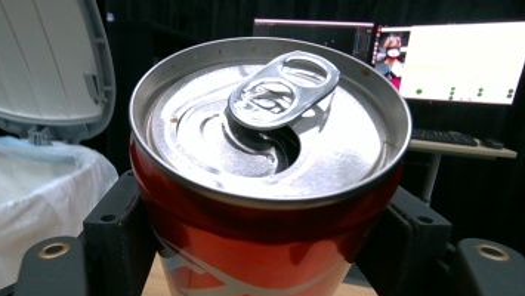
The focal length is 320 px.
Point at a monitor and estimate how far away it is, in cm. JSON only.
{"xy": [456, 62], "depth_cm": 148.9}
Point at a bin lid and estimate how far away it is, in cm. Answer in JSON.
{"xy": [18, 55], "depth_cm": 29.2}
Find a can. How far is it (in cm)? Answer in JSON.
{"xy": [237, 141], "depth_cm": 7.7}
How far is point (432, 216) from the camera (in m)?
0.075
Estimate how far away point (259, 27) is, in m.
1.799
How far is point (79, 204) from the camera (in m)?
0.237
